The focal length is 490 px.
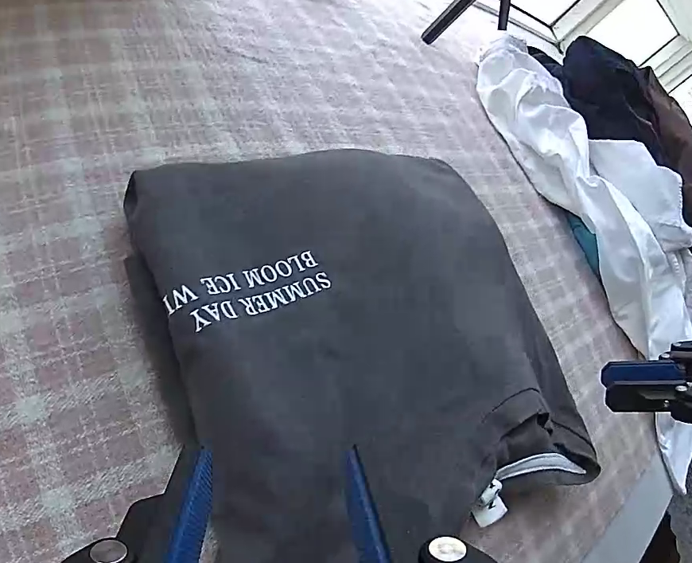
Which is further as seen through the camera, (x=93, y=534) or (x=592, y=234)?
(x=592, y=234)

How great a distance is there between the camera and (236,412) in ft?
0.609

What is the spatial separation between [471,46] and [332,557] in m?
0.695

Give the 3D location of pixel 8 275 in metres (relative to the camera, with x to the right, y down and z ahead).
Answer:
(-0.162, -0.006, 0.195)

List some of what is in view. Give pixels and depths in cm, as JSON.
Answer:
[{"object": "plaid-covered worktop", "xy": [11, 123], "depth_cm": 22.9}]

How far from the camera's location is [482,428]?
0.256 meters

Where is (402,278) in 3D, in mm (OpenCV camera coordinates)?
(31, -2, 265)

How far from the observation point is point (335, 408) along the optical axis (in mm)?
212

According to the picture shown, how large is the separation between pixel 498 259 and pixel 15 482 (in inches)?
12.35

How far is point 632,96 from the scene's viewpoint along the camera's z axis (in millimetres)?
483

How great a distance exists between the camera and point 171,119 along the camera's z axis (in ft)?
0.962

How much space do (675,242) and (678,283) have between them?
0.140ft

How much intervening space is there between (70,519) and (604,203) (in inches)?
20.06

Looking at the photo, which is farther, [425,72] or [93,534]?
[425,72]

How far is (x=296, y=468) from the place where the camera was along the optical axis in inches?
7.44

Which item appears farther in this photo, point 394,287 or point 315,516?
point 394,287

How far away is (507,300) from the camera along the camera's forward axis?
315 mm

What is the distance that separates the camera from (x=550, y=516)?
321 millimetres
